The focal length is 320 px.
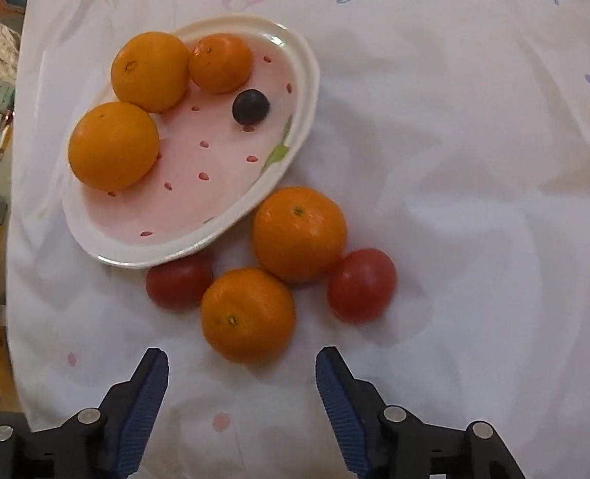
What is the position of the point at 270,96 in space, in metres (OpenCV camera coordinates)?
(-0.013, -0.090, 0.184)

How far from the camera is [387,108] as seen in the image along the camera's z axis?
0.155 meters

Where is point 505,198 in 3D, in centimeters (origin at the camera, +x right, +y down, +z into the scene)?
(10.3, -2.2, 12.7)

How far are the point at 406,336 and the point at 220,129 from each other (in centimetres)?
16.2

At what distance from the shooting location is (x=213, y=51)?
169 millimetres

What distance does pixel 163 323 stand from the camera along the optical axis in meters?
0.163

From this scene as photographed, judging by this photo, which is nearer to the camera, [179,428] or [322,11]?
[179,428]

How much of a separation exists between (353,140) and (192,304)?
0.122 meters

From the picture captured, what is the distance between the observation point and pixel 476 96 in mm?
139

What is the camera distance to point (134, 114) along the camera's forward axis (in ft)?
0.560

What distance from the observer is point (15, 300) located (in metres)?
0.195

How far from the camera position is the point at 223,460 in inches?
4.82

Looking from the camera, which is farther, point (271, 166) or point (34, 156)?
point (34, 156)

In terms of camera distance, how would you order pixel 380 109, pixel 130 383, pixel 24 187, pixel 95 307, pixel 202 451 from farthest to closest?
1. pixel 24 187
2. pixel 95 307
3. pixel 380 109
4. pixel 202 451
5. pixel 130 383

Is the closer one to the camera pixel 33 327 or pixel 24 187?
pixel 33 327

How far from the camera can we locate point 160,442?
0.134m

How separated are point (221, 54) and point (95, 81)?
170mm

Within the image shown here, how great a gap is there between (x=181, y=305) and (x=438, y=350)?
0.127 metres

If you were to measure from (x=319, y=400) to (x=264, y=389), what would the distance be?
0.027 m

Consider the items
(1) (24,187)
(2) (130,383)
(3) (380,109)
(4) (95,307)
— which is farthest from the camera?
(1) (24,187)

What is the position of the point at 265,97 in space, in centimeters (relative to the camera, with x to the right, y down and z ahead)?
(-1.5, -8.7, 17.9)

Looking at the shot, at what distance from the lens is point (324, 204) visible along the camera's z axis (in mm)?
134

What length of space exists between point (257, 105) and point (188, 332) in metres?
0.137
